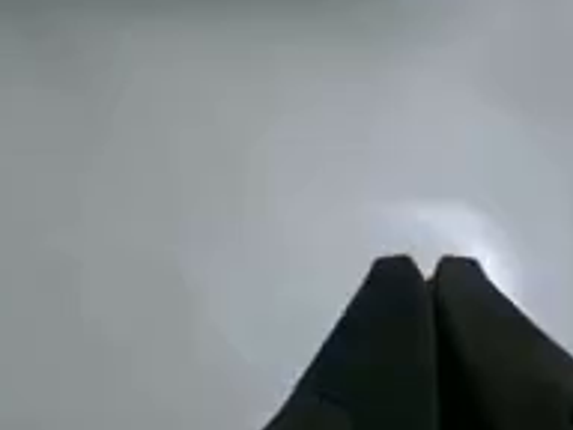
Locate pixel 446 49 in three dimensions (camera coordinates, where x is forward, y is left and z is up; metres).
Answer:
(0.327, -0.055, 0.057)

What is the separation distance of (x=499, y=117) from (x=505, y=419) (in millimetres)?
265

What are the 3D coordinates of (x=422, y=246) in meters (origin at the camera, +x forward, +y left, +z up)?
(0.315, -0.044, -0.010)

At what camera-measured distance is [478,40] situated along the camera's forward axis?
12.94 inches

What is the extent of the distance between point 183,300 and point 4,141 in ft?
0.246

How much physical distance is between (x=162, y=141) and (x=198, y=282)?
46mm

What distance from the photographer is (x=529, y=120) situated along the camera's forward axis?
32.6cm

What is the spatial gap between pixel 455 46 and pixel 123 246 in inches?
5.09

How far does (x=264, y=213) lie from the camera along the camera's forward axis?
0.312 metres

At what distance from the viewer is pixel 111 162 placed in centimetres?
31.0

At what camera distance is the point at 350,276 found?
31.2 centimetres

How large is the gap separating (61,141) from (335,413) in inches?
9.97

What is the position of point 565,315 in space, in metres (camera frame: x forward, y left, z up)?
(0.317, -0.092, -0.032)

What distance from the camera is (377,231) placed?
31.4 centimetres

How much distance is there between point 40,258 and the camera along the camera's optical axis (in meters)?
0.302

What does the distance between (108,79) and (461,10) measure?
12.2 cm

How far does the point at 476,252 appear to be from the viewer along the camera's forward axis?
12.48 inches

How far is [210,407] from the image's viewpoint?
0.987ft
